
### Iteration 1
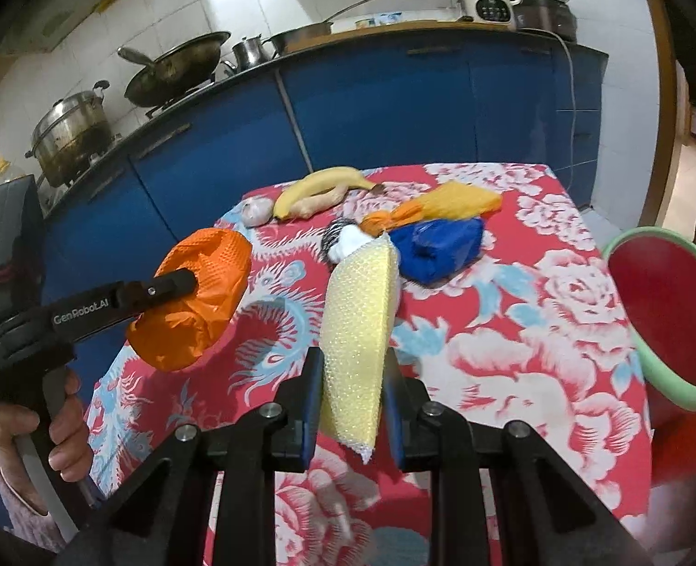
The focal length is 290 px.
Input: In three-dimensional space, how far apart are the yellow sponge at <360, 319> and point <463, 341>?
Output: About 119 mm.
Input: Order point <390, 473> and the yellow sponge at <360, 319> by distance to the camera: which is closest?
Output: The yellow sponge at <360, 319>.
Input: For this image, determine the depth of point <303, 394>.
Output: About 85 mm.
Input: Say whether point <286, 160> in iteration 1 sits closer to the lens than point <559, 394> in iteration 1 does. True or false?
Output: False.

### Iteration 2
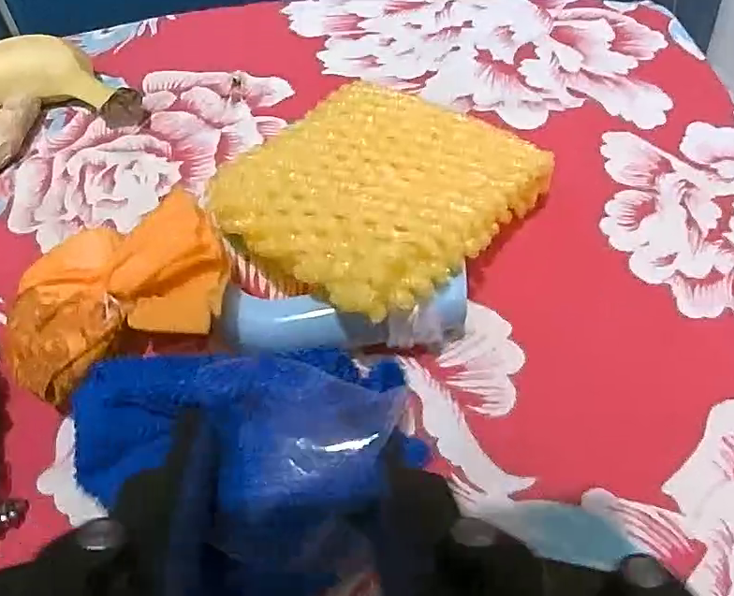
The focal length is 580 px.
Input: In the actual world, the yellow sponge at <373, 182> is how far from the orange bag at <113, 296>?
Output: About 73 mm.

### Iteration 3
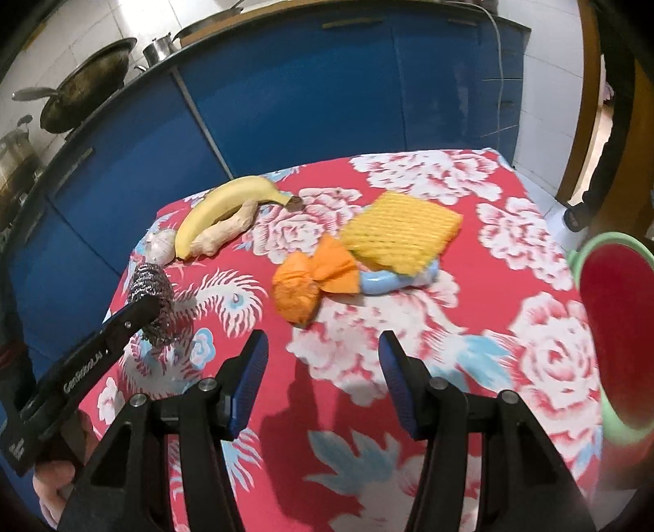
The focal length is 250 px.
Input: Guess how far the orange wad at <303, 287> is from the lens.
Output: About 175 mm.

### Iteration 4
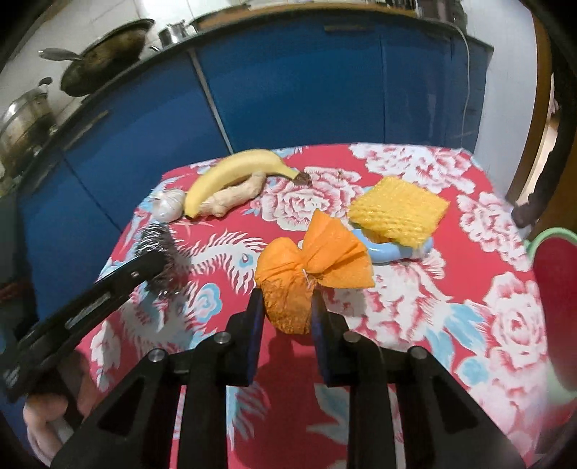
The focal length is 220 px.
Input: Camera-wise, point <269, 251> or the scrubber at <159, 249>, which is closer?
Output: Point <269, 251>.
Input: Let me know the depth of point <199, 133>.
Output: About 428 mm.

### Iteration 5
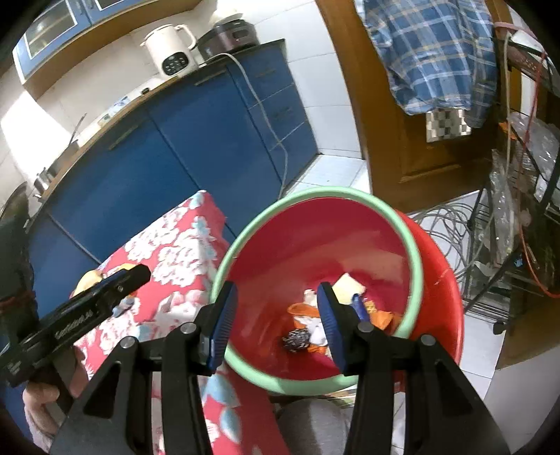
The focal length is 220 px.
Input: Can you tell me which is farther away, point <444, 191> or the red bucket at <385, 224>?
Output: Point <444, 191>.

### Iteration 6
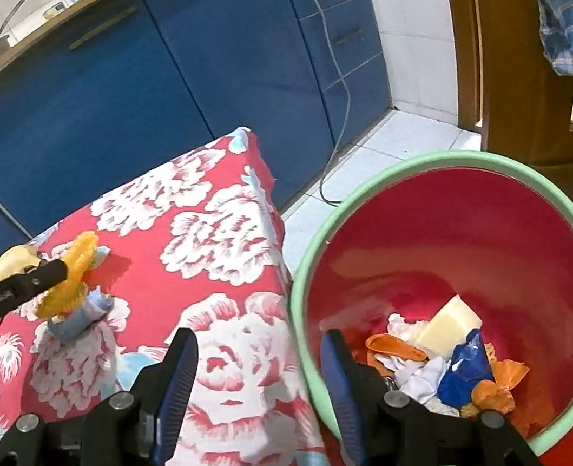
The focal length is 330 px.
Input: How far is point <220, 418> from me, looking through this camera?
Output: About 163 mm.
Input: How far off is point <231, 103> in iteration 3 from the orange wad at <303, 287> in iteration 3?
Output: About 418 mm.
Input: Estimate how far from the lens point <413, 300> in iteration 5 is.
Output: About 156 mm.
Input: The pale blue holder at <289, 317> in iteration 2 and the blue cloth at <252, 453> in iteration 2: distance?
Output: About 42 mm.
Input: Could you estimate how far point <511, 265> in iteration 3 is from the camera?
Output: About 162 mm.
